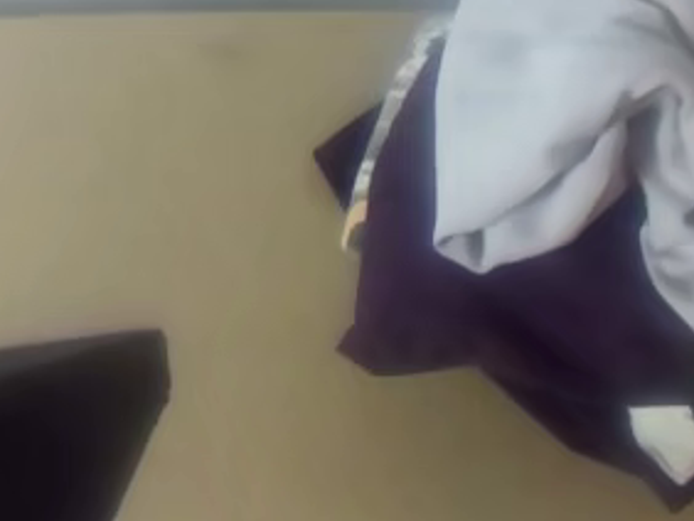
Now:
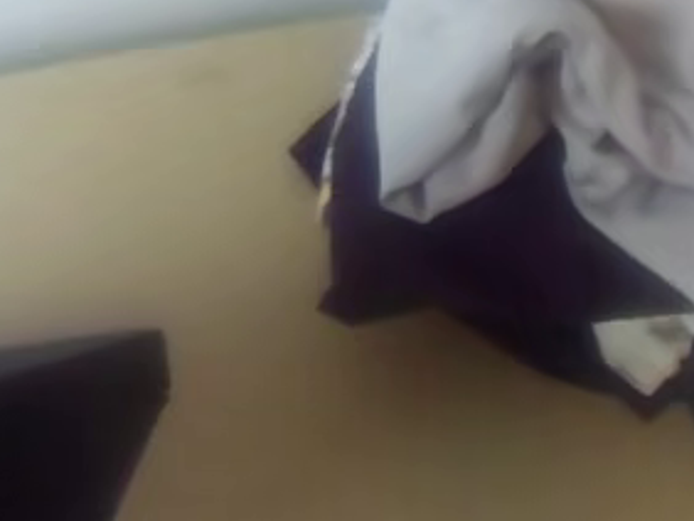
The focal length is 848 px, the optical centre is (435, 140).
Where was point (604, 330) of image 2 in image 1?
[648, 414]
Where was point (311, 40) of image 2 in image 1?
[341, 31]
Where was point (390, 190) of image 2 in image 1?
[445, 232]
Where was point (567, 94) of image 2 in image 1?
[661, 154]
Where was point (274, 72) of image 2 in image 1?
[304, 61]
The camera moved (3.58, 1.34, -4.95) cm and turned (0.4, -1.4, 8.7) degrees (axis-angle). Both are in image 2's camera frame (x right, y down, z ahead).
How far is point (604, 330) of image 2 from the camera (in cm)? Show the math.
Same point in image 1: (648, 414)
Lens distortion: too large to triangulate
Depth ≈ 41.2 cm
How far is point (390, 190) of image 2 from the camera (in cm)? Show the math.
Same point in image 1: (445, 232)
Lens distortion: small
Corrected for the turn = (445, 232) rotated by (-0.4, 1.4, -8.7) degrees = (480, 234)
Parallax in x = 480 − 390 = 90 px
Pixels from centre = 480 − 435 = 45 px
Depth = (focal length × move right − pixels from centre × move ahead) ÷ parallax = (848 × 3.58 − 45 × (-4.95)) ÷ 90 = (3035.84 − (-222.75)) ÷ 90 = 3258.59 ÷ 90 = 36.2 cm
